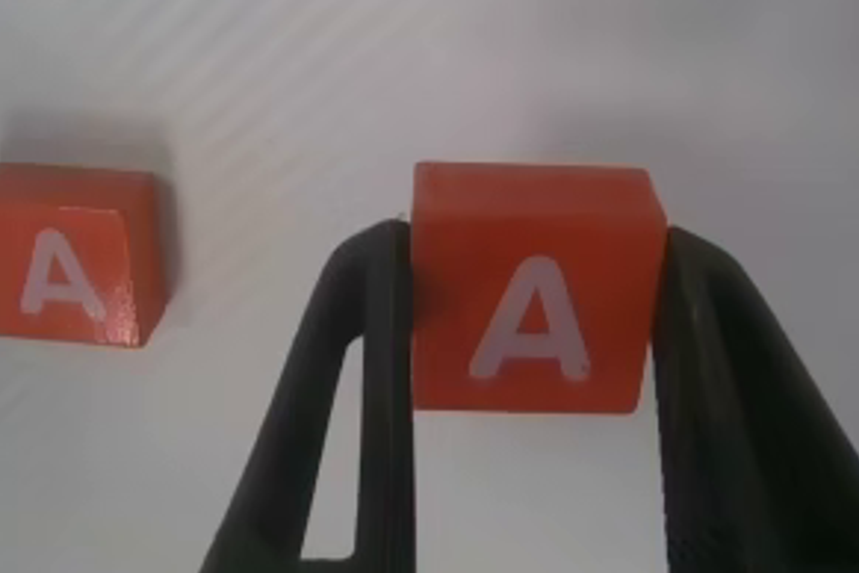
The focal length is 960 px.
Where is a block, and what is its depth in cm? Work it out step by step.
Location: (535, 237)
Opposite edges: (533, 409), (540, 166)
Size in pixels = sqrt((540 - 533)^2 + (409 - 166)^2) = 243 px
Real size ≈ 3.1 cm
Depth = focal length * real size / size in pixels = 960 * 3.1 / 243 = 12.2 cm
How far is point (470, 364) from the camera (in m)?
0.122
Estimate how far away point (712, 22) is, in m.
0.155
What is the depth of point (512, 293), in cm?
11.7
